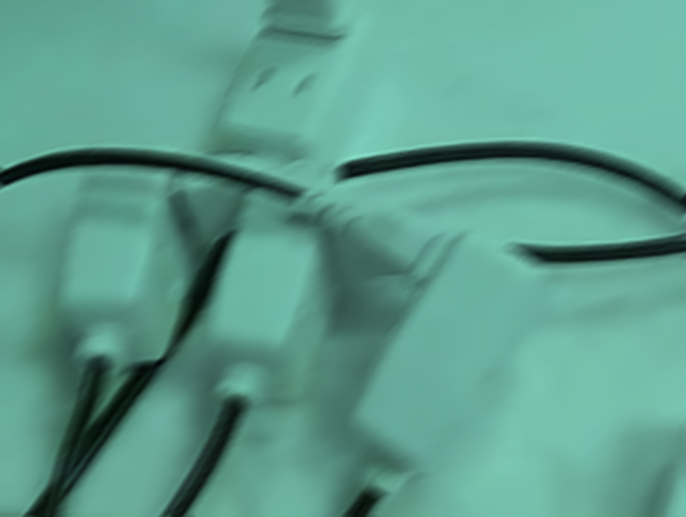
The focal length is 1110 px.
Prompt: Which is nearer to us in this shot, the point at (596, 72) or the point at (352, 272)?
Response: point at (352, 272)

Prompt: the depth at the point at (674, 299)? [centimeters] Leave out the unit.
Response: 25.7

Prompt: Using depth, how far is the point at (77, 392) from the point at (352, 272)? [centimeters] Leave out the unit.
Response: 7.5

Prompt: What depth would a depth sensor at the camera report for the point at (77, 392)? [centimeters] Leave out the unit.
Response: 27.4

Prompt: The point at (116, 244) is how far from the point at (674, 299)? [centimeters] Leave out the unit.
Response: 13.0

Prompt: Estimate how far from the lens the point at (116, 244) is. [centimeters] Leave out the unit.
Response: 25.7

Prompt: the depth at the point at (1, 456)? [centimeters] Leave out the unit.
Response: 26.7

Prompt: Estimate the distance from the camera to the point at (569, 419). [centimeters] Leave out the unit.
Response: 24.3

